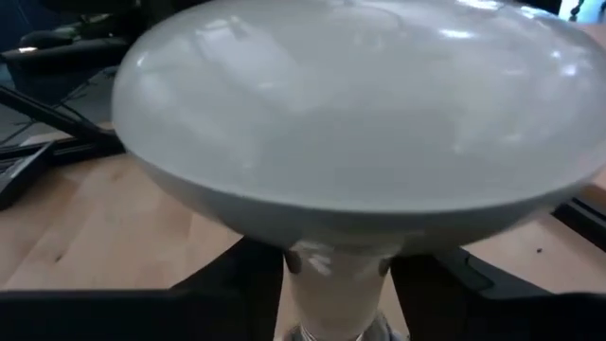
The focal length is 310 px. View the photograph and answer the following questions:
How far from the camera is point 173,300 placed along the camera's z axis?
36 millimetres

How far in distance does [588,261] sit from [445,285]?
10.25 inches

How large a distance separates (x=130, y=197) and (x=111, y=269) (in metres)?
0.13

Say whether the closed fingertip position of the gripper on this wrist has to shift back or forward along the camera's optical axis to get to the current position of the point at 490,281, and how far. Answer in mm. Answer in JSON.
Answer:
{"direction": "back", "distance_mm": 47}

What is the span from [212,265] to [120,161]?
0.50 metres

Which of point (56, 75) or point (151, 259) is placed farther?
point (56, 75)

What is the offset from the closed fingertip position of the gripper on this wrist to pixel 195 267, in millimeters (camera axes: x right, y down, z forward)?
(-112, 68, 172)

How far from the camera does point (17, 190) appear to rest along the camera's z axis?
0.41m

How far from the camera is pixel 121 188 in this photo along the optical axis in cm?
41.4

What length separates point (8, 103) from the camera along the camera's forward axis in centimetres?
44.2

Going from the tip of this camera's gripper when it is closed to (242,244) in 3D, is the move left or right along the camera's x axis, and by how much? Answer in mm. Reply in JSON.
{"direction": "left", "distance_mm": 27}

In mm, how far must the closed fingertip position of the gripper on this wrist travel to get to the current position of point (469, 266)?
48

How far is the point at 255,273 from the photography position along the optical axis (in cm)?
6.6

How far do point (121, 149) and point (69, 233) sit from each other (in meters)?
0.20

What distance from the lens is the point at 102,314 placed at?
0.04 metres

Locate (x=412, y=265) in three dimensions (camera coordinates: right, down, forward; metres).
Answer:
(0.029, 0.025, 0.084)

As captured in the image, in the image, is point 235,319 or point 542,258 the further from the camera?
point 542,258

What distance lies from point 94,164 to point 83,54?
50.0 centimetres

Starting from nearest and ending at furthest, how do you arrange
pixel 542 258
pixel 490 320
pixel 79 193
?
1. pixel 490 320
2. pixel 542 258
3. pixel 79 193

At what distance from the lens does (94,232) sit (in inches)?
13.42

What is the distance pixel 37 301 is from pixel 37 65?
3.339 ft

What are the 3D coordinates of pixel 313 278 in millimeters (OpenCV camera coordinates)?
(2, 31, 89)

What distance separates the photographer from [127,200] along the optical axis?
38.8 cm

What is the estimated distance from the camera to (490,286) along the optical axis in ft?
0.20

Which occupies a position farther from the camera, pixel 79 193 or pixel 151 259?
pixel 79 193

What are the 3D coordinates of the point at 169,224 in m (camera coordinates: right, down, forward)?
(-0.151, 0.057, 0.339)

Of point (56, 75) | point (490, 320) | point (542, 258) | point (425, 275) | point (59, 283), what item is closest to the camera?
point (490, 320)
